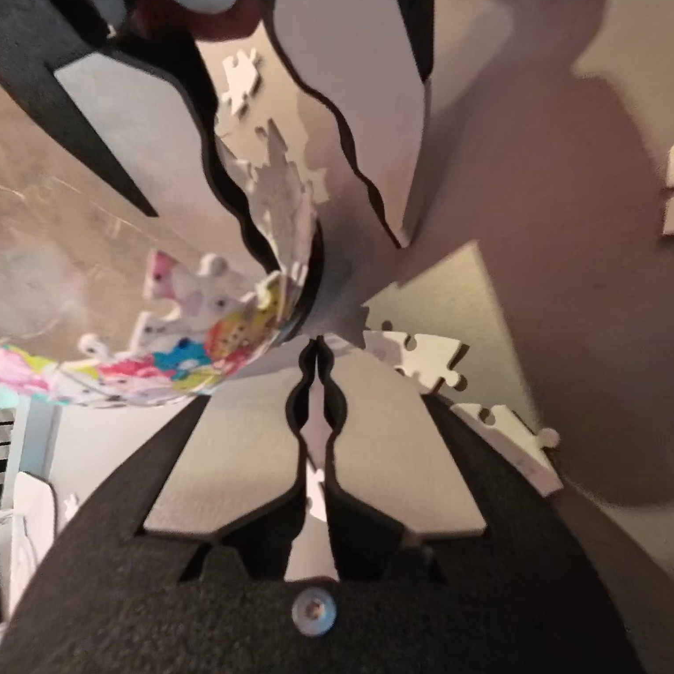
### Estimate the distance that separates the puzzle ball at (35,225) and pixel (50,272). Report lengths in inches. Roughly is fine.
Somewhere around 1 in.

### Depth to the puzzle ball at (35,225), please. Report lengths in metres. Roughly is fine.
Roughly 0.14 m from the viewpoint.

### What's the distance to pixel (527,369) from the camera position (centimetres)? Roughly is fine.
I'd estimate 12 cm.

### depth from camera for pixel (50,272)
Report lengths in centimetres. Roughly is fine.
13 cm or so.

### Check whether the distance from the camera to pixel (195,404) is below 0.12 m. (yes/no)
Yes.

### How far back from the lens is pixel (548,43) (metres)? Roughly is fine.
Roughly 0.13 m from the viewpoint.

